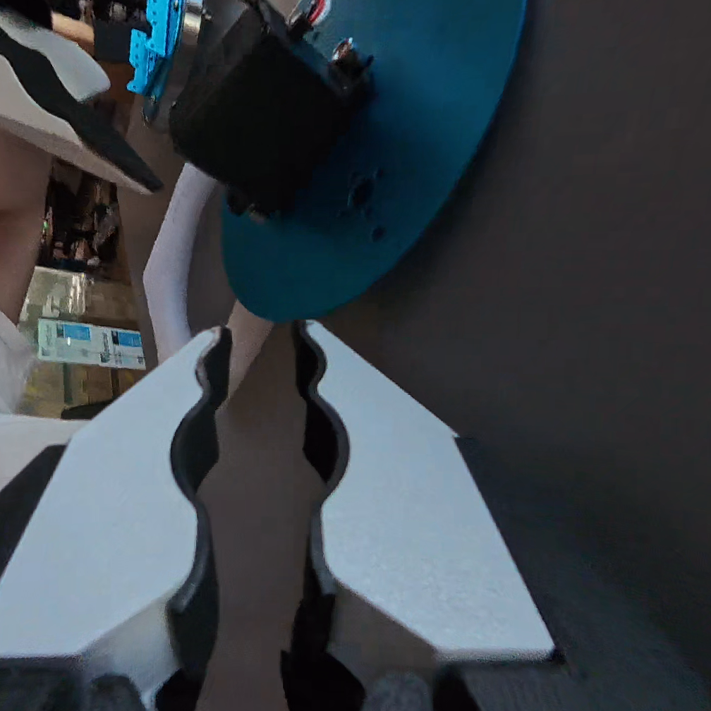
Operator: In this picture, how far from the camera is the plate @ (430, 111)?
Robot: Around 13.9 centimetres.
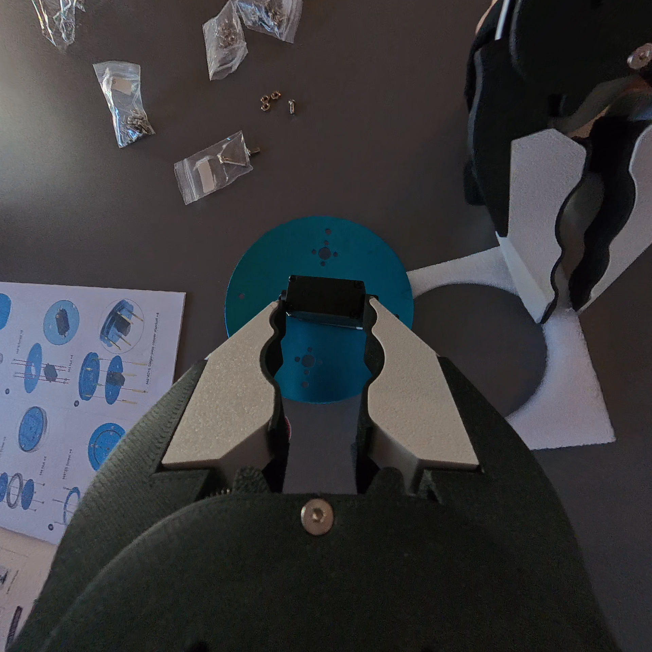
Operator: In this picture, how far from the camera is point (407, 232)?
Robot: Around 18.8 centimetres.
